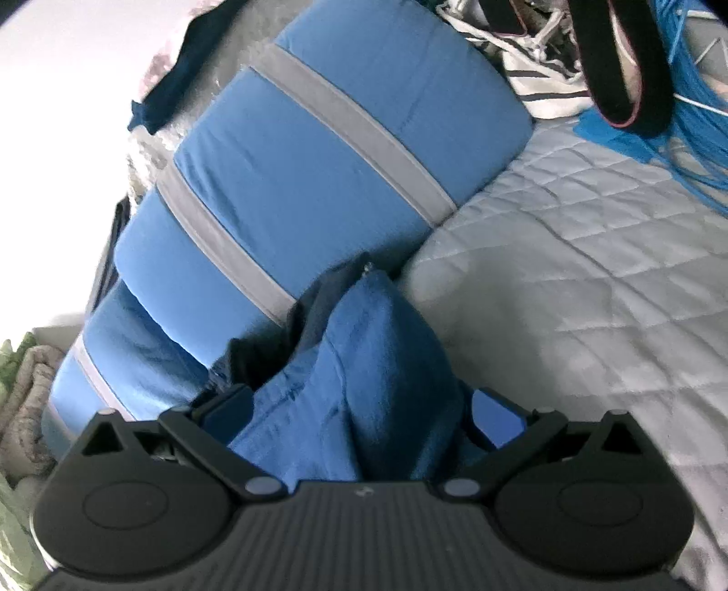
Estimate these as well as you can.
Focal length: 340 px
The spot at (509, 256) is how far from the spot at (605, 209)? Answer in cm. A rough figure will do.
10 cm
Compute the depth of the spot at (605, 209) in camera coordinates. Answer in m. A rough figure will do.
0.22 m
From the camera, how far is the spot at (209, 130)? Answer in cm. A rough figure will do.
35 cm
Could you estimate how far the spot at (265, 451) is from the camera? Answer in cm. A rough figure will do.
30 cm
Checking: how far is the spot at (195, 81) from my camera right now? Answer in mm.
386 mm
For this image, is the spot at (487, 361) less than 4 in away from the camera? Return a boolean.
false
